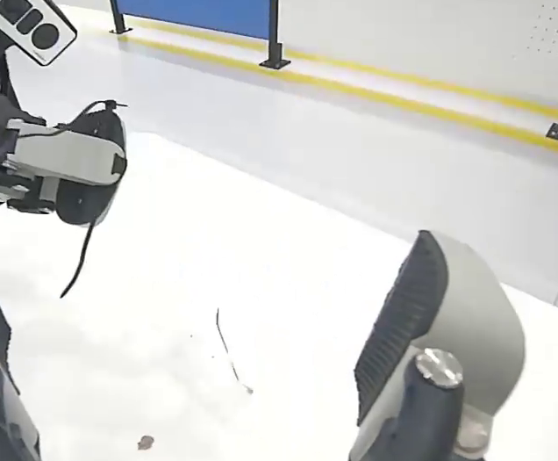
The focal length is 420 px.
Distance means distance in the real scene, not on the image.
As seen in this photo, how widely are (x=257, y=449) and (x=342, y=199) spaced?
1245 millimetres

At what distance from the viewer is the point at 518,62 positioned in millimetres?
1650

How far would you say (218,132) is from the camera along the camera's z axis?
1.827 metres

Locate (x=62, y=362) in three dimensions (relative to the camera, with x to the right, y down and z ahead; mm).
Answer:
(-205, 128, 380)

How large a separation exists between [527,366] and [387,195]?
1.182m

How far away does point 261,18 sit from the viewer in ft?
6.112

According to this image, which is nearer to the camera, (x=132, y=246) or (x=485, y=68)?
(x=132, y=246)

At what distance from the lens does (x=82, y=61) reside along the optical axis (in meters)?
2.302

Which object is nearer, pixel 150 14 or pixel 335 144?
pixel 335 144

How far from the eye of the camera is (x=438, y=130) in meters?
1.877

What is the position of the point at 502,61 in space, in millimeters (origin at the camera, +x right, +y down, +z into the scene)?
(819, -618, 1666)

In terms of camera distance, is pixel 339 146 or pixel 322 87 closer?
pixel 339 146

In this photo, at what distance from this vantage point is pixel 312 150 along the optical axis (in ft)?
5.732

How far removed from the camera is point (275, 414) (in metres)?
0.362

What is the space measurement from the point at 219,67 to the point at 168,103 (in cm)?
41.0

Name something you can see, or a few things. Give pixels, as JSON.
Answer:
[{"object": "zip tie", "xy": [81, 262]}]

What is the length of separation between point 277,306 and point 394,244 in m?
0.162

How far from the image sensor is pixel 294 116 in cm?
194.1
